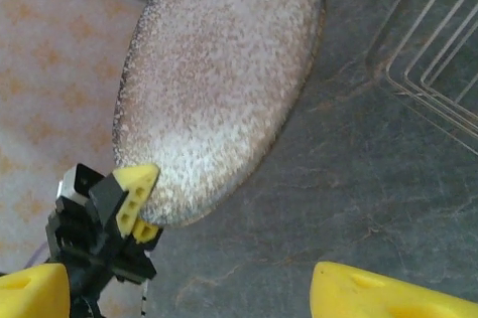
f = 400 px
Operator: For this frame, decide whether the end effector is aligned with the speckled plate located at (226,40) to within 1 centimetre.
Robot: no
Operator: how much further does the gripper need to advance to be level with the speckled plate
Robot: 25.7 centimetres.
